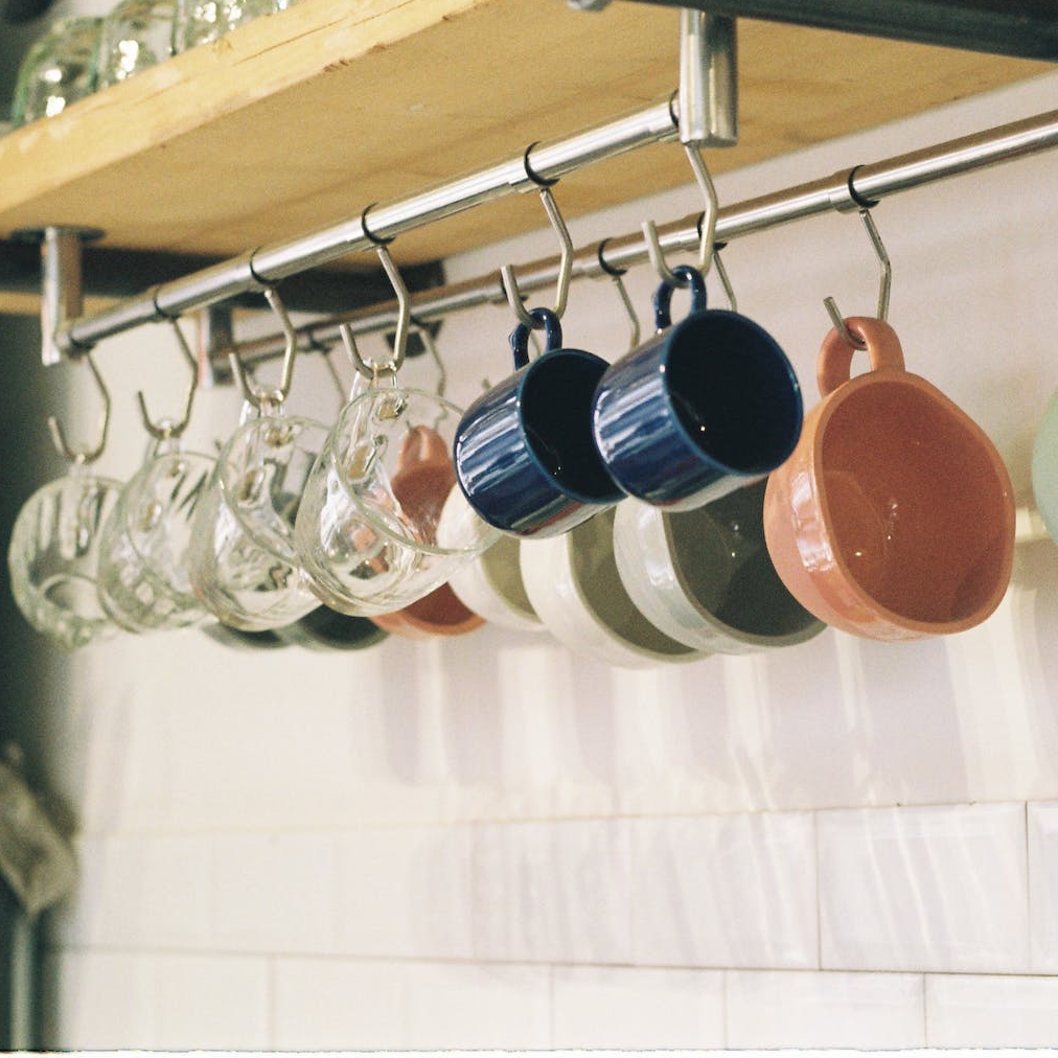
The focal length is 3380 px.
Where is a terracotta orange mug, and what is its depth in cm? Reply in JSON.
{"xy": [892, 501], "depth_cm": 125.1}
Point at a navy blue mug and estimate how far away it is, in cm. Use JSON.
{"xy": [697, 405], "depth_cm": 114.0}
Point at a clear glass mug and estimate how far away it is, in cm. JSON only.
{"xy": [383, 505], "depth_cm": 132.0}
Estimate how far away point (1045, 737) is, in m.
1.306
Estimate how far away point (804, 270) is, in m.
1.439
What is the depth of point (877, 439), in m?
1.252
